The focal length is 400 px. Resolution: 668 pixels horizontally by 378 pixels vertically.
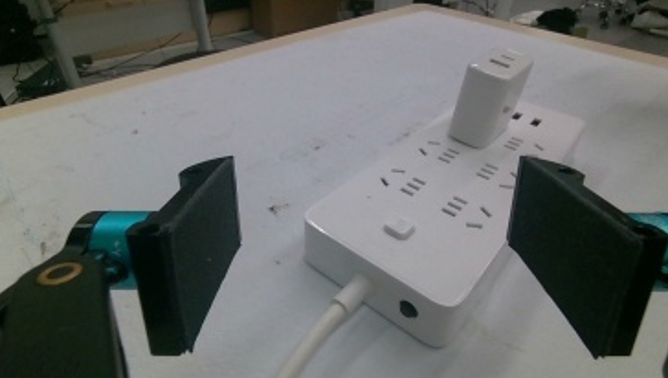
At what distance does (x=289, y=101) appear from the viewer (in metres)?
0.372

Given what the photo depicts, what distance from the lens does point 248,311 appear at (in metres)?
0.193

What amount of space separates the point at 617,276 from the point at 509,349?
0.125 meters

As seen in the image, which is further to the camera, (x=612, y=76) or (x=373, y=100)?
(x=612, y=76)

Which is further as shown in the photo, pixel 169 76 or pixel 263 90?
pixel 169 76

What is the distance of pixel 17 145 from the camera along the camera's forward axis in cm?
30.5

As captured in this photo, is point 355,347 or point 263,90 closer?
point 355,347

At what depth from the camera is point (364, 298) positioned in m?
0.184

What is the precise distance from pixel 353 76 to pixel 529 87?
0.185 metres

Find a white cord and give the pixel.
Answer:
(305,351)

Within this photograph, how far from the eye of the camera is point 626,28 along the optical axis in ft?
10.570

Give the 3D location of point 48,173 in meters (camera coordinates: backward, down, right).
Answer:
(-0.278, -0.011, -0.199)

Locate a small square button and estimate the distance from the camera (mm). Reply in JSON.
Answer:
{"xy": [400, 228], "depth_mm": 192}

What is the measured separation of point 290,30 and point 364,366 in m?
2.731

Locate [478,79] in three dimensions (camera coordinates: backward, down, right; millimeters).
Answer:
(-233, -65, 86)

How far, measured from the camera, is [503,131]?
271 mm

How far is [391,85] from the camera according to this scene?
1.333 ft

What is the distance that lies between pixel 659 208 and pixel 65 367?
1.063ft

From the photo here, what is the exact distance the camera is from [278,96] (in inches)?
15.00
